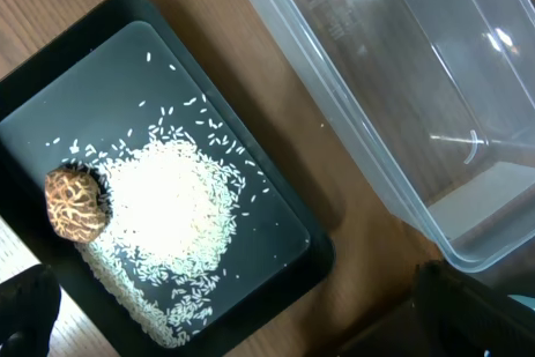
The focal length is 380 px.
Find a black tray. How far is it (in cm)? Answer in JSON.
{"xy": [66, 102], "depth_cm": 31.3}
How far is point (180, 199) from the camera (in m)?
0.325
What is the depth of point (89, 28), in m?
0.294
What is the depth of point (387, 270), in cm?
34.5
